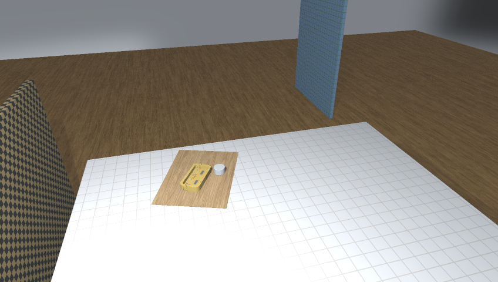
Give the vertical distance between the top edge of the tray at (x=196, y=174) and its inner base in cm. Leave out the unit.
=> 1.1
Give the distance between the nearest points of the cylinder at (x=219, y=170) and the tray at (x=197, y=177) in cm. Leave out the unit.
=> 1.0
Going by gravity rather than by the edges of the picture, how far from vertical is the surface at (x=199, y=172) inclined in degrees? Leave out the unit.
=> 90
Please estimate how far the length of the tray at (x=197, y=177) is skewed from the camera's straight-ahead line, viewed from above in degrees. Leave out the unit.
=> 15
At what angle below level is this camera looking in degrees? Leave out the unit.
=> 30
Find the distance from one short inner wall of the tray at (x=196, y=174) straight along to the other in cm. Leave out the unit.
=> 10.4
